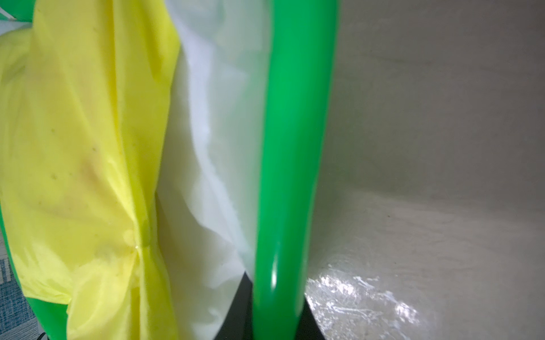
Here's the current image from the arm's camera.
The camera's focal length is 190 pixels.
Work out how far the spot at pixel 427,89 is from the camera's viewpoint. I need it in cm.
Close to 11.0 cm.
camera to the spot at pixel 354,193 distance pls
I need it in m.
Maybe 0.134 m.
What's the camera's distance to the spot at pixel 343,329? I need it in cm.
I'd estimate 14.7 cm.
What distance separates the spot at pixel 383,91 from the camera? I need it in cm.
Depth: 12.0 cm.
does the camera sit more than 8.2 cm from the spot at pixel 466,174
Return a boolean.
True
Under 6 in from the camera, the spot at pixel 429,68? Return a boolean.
True
